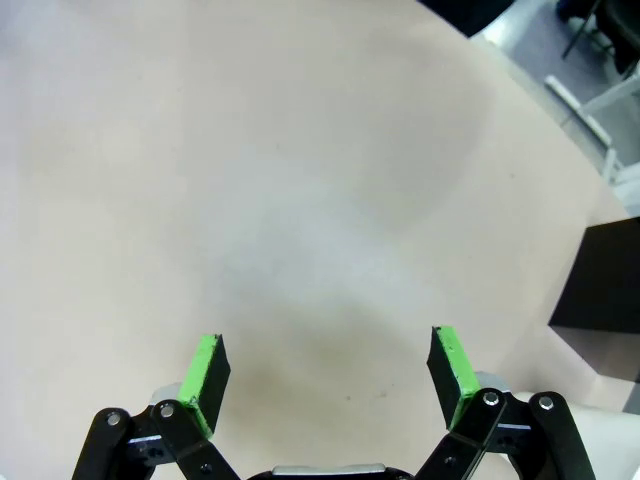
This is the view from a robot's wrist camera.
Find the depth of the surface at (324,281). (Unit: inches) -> 9.8 inches.
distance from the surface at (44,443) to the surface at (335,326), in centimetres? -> 26.2 centimetres.
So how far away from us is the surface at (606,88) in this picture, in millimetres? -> 1461 millimetres.
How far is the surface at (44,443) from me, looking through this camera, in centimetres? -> 20.2 centimetres.
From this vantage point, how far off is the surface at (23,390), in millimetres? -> 204 millimetres.
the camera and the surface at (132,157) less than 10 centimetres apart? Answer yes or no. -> No.
